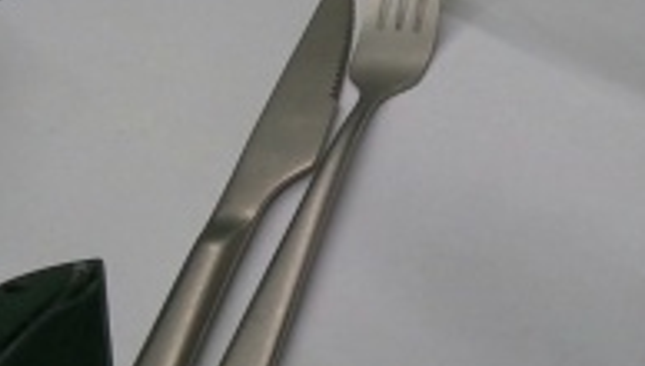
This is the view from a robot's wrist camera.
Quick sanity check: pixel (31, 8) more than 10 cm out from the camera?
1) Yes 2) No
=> 1) Yes
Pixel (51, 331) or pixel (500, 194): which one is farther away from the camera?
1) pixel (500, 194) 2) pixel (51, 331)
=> 1) pixel (500, 194)
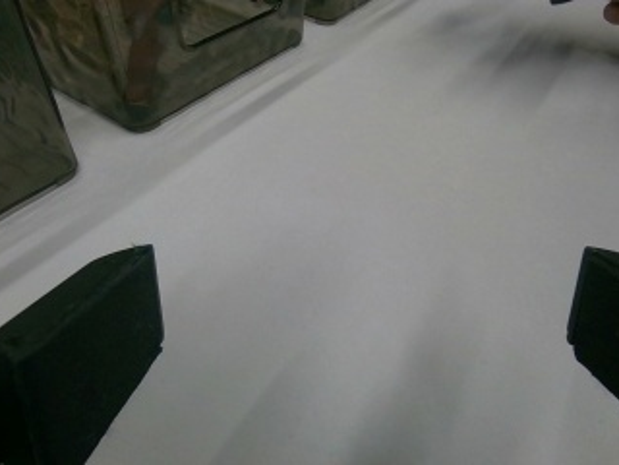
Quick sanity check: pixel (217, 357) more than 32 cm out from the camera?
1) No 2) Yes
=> 1) No
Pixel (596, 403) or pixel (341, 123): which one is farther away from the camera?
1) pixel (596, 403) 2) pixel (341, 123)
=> 2) pixel (341, 123)
